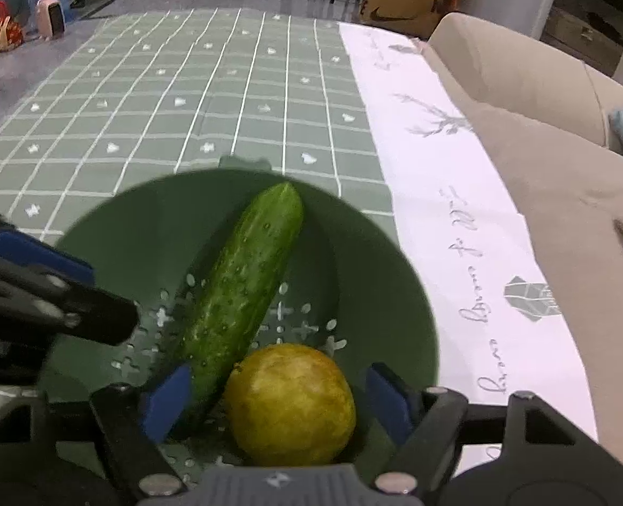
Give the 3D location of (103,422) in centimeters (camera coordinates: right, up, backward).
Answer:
(-4.3, -3.5, -7.0)

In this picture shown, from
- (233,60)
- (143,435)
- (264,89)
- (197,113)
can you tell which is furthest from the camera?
(233,60)

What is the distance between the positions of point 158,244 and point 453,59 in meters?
0.712

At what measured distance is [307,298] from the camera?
25.8 centimetres

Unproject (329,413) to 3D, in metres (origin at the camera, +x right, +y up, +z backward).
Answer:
(0.009, -0.071, -0.170)

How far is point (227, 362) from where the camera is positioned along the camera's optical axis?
197mm

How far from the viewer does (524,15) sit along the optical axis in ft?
5.647

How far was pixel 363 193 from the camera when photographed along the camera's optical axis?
14.23 inches

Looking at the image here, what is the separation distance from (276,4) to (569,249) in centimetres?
252.5

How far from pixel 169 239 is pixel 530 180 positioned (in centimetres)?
42.5

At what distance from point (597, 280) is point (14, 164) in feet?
2.016

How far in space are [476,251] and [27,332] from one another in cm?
34.0

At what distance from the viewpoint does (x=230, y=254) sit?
0.210 meters

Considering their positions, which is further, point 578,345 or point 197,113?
point 197,113

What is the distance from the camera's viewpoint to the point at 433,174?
403mm

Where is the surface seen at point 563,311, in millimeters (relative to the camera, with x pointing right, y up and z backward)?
(231, -49, -310)

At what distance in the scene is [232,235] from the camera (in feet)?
0.716

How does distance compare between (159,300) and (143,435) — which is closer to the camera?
(143,435)

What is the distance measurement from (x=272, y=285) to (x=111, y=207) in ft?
0.327

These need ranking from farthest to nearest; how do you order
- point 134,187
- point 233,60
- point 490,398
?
point 233,60, point 490,398, point 134,187

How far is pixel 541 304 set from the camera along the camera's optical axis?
1.017ft

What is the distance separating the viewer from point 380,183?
1.230 feet
